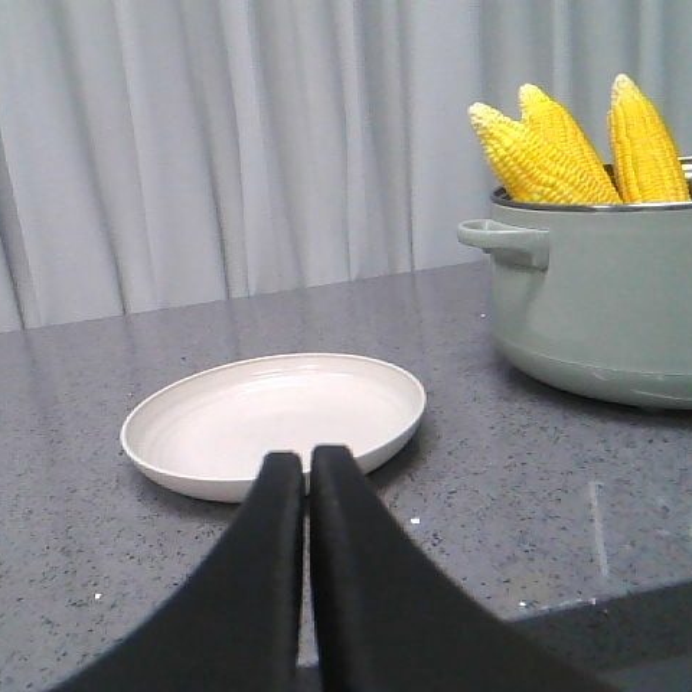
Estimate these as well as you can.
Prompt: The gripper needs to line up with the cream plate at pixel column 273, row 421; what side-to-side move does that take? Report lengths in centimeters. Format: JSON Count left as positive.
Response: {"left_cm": 1.5}

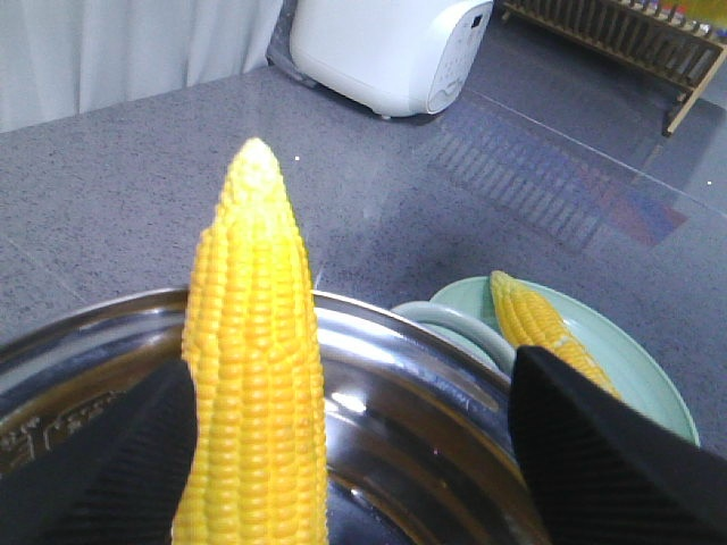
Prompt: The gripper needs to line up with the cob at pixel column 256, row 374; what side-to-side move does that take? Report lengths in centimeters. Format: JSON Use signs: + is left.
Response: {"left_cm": 2.6}

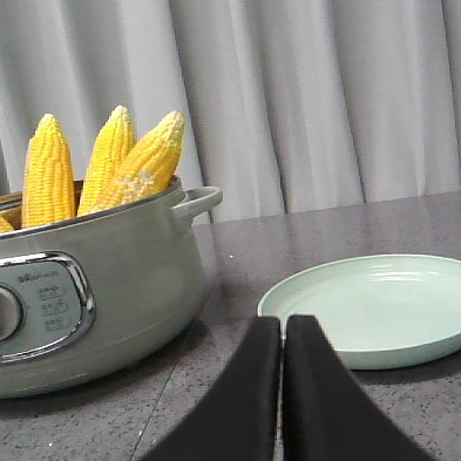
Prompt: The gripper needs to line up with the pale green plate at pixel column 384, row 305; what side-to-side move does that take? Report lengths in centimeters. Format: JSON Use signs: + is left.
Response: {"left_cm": -9.0}

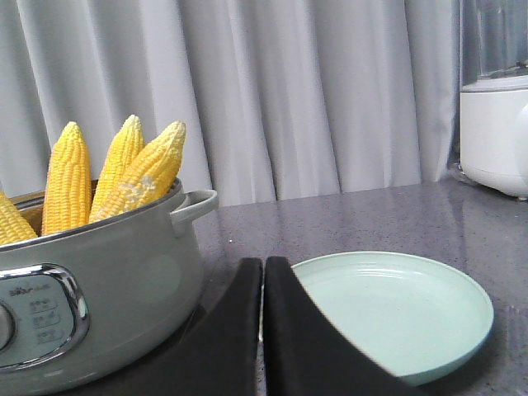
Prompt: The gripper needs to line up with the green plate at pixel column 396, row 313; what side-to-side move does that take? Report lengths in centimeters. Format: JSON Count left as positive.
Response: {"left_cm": -11.8}

